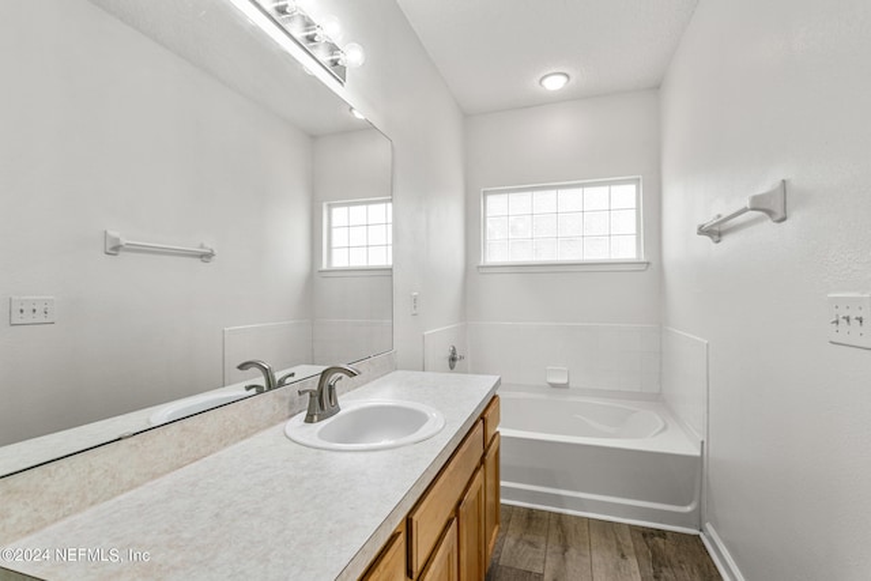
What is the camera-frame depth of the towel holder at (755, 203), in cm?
129.3
